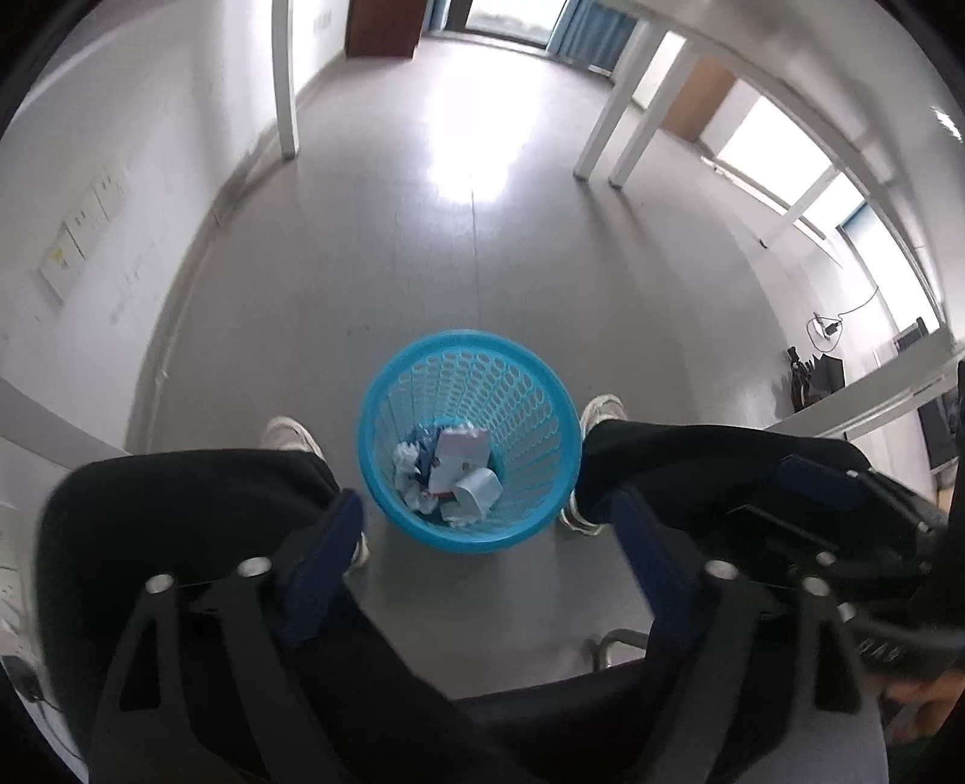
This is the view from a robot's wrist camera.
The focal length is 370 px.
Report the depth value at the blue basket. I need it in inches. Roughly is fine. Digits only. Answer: 21
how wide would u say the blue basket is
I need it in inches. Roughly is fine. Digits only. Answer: 10
